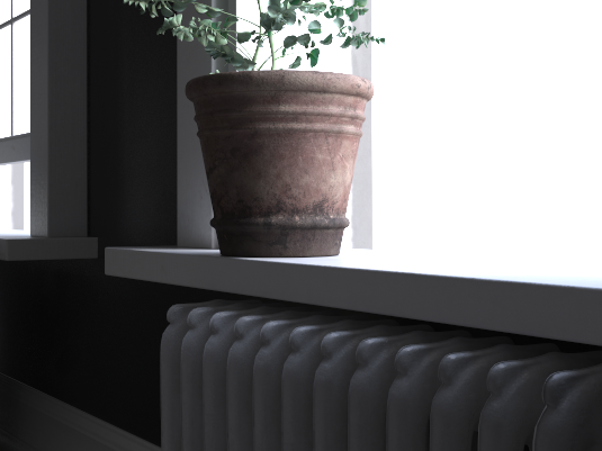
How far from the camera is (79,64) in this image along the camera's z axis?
325 centimetres

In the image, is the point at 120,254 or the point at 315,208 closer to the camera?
the point at 315,208

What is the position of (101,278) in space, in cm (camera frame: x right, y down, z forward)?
(-64, 17, 319)

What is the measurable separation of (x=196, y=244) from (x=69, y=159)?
107 centimetres

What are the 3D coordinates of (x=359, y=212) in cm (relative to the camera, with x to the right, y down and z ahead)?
(15, -3, 253)

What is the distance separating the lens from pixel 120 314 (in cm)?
306

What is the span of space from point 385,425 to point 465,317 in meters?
0.20

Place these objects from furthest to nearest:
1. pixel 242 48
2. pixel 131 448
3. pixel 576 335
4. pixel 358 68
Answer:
pixel 131 448 > pixel 358 68 > pixel 242 48 > pixel 576 335

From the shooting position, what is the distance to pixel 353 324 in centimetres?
161

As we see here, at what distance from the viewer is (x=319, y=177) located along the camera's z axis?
1857 millimetres

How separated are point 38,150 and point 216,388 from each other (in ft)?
5.75

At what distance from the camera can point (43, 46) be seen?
10.6 feet

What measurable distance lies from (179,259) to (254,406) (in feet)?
1.71

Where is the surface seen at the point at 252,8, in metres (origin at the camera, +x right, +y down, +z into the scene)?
(-0.11, -0.49, 2.25)

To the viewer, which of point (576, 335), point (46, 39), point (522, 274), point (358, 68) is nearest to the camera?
point (576, 335)

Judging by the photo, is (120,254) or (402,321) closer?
(402,321)

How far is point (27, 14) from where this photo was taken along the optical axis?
3679 mm

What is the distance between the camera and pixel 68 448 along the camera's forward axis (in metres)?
3.39

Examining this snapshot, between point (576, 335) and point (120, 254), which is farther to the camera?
point (120, 254)

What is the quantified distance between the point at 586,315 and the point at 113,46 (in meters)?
2.23

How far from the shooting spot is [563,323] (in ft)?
3.94

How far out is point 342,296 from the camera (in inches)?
62.2

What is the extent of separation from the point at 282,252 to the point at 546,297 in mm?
722
